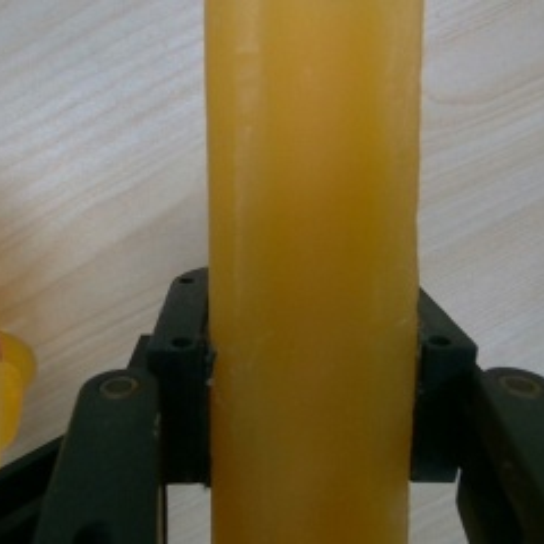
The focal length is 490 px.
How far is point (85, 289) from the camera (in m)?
0.197
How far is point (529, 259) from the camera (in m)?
0.217
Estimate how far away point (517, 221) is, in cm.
21.4
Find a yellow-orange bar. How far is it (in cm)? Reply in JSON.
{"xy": [311, 60], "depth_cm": 6.5}
